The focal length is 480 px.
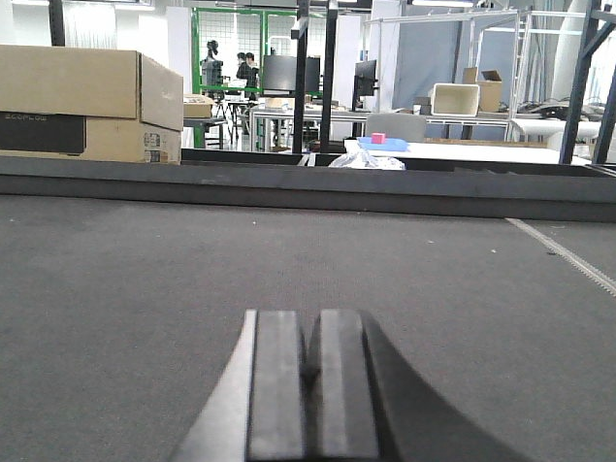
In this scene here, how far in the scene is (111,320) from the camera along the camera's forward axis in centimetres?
50.0

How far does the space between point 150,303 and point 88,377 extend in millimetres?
139

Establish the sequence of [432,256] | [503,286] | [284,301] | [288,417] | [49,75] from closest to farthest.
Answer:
[288,417]
[284,301]
[503,286]
[432,256]
[49,75]

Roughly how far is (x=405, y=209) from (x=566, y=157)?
50.30 inches

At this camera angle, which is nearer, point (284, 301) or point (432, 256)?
point (284, 301)

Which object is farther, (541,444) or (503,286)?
(503,286)

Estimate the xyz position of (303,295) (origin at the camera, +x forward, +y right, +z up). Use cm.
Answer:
(57.0, -0.5, -7.6)

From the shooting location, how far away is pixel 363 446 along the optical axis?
0.240 feet

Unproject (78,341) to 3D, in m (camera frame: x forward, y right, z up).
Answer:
(0.461, -0.217, -0.104)

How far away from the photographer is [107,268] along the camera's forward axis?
63.0cm

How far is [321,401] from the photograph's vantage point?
8.7 cm

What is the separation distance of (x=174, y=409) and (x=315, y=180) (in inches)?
24.02

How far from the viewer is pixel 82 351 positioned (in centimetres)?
44.3

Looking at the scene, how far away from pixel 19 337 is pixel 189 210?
46.3 cm

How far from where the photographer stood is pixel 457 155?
1988 millimetres

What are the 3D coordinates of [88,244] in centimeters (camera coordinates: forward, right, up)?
(71.3, -32.3, -1.9)

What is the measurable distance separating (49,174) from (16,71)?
0.206 m

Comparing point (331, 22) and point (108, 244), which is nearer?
point (108, 244)

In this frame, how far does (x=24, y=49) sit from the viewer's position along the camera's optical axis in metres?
0.921

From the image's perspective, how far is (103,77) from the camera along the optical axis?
0.919 metres

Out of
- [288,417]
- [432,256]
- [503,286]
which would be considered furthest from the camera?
[432,256]

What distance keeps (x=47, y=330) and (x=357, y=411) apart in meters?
0.480

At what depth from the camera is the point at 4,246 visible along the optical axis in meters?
0.690
